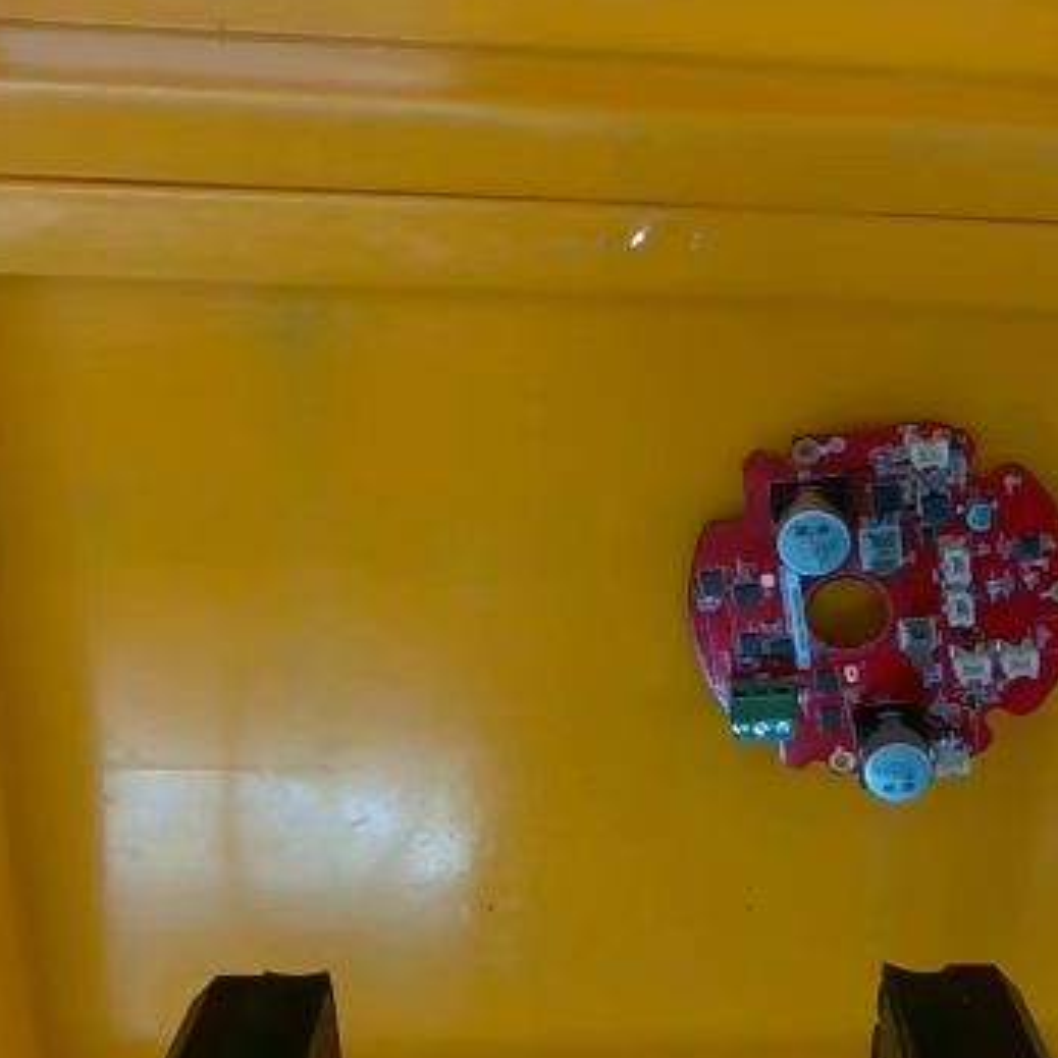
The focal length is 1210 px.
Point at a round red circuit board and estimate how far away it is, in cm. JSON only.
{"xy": [888, 603], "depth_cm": 28.1}
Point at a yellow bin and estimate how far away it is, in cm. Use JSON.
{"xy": [371, 108], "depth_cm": 18.5}
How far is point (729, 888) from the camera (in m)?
0.320
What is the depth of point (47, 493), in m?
0.270
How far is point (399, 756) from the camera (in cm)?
29.9
